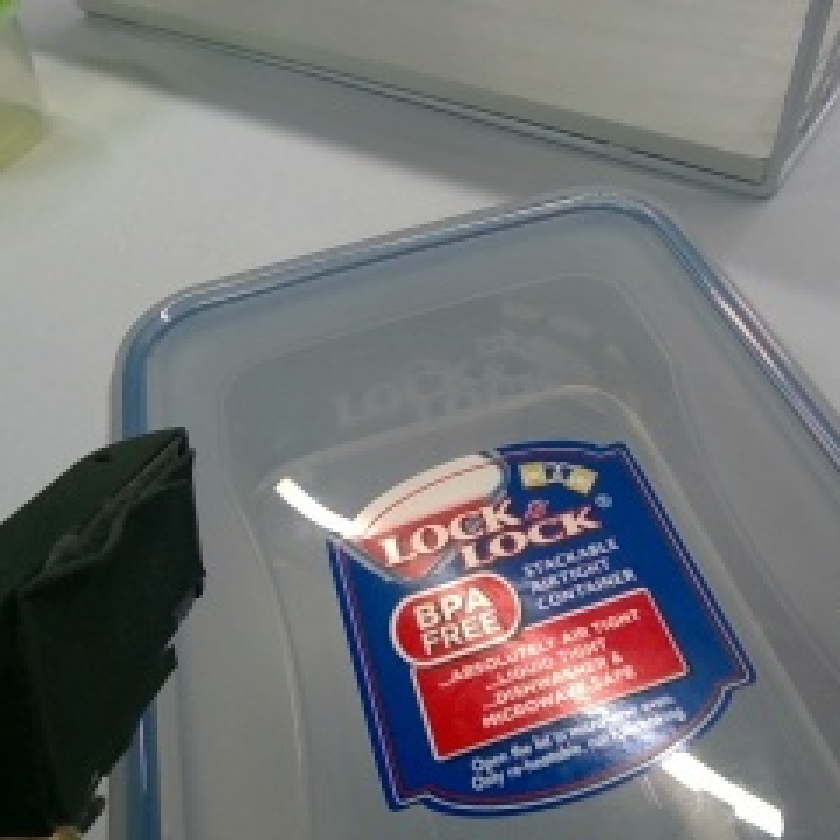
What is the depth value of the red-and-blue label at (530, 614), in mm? Roughly 106 mm.
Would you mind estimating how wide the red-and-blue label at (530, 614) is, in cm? Roughly 5.0 cm.
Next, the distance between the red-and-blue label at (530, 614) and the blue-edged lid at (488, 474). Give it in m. Roughly 0.024 m.
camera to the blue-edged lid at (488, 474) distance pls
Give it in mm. Roughly 121 mm.
